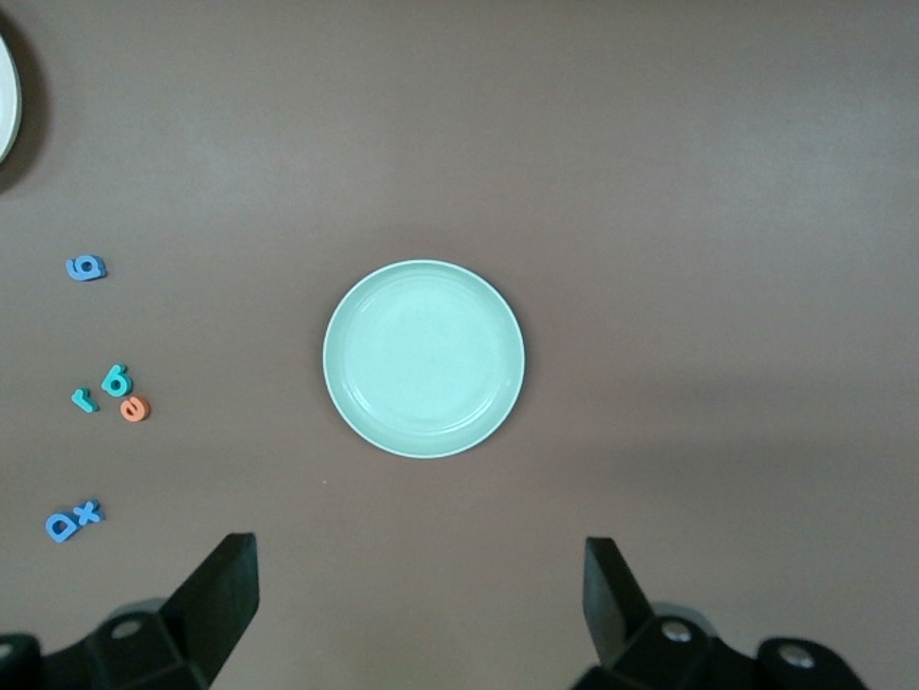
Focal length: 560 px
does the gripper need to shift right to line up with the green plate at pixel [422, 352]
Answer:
nope
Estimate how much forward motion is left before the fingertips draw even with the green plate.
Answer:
40.8 centimetres
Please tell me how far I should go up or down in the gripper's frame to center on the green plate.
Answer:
up by 0.7 centimetres
